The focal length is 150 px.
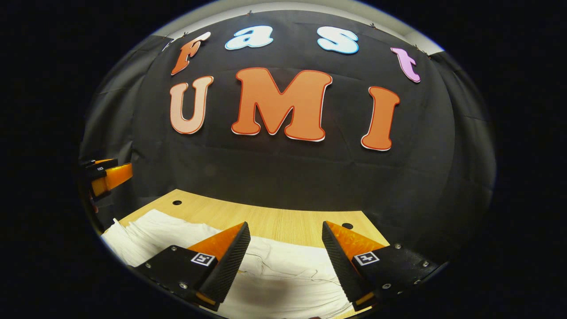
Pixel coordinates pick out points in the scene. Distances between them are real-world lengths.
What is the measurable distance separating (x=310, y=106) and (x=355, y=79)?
247 millimetres

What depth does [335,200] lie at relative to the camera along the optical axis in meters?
0.63

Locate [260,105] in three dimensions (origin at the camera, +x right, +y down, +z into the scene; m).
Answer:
(-0.090, -0.242, 0.483)

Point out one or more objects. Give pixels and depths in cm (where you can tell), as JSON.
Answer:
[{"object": "white cloth", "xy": [283, 276]}, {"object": "black cloth wall", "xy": [283, 173], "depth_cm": 58.4}]

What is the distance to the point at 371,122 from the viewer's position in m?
0.49

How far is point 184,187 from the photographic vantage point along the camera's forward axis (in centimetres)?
62.5

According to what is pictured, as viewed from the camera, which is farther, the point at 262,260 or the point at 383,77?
the point at 383,77

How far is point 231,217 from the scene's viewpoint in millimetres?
522

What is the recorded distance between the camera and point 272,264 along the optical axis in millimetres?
298

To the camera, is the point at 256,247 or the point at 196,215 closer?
the point at 256,247

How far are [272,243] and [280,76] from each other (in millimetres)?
669

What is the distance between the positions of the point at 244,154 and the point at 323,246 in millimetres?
496

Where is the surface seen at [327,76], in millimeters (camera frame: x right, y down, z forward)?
(163, -377, 432)

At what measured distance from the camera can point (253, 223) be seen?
0.50m

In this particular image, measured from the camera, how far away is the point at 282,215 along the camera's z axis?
1.945ft

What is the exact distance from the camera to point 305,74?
1.421ft

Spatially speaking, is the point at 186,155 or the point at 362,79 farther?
the point at 186,155

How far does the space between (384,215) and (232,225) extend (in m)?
0.84
